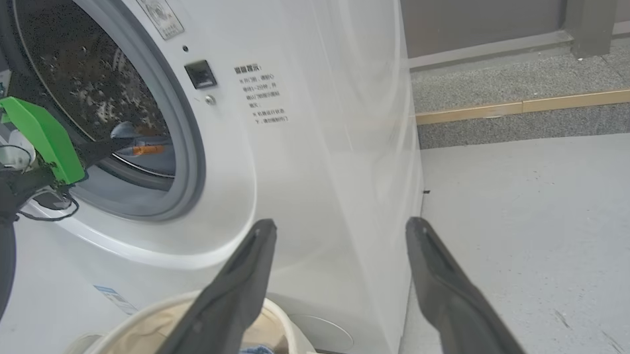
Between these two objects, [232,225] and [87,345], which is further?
[87,345]

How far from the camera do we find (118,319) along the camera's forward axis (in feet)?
2.636

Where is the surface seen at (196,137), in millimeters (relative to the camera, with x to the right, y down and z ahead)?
(-120, -40, 340)

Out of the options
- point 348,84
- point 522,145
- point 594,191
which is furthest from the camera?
point 522,145

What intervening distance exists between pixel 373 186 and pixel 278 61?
20.5cm

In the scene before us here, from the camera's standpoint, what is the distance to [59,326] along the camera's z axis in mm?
852

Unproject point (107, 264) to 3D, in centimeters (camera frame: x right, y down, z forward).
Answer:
(-35.2, 14.9, 57.4)

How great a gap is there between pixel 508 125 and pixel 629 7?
0.475 m

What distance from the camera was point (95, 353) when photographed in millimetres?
439

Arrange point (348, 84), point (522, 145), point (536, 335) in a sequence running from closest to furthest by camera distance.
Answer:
point (348, 84) → point (536, 335) → point (522, 145)

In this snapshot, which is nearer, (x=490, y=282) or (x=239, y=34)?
(x=239, y=34)

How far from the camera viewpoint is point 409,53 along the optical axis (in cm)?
108.2

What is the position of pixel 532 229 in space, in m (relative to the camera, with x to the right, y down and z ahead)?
(0.443, 0.108, 0.628)

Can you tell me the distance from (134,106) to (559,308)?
73.4 cm

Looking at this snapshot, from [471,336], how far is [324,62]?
0.796ft

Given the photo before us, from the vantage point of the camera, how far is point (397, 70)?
521 mm

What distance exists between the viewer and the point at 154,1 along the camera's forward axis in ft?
0.851

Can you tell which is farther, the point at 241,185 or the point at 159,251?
the point at 159,251

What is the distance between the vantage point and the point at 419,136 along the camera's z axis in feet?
3.081

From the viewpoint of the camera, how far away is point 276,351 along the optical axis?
1.488 feet

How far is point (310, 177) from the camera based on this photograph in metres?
0.294

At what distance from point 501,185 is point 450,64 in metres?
0.464

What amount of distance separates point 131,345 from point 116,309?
1.427 feet
